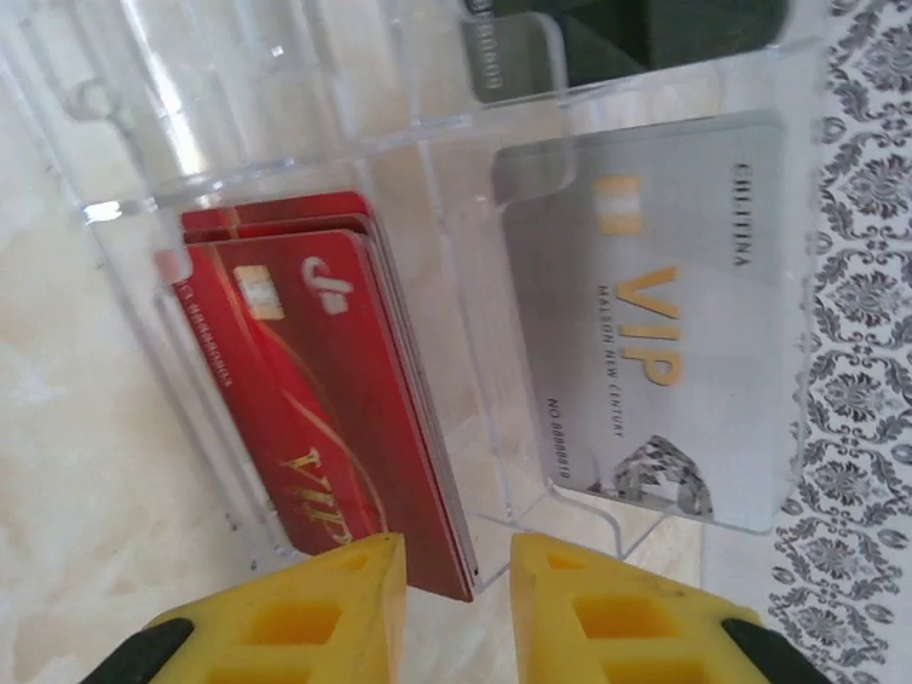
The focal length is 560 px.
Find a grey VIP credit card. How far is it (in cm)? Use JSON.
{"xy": [647, 267], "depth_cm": 10.7}
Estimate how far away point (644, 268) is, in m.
0.108
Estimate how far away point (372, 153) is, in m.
0.150
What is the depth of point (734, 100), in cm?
30.4
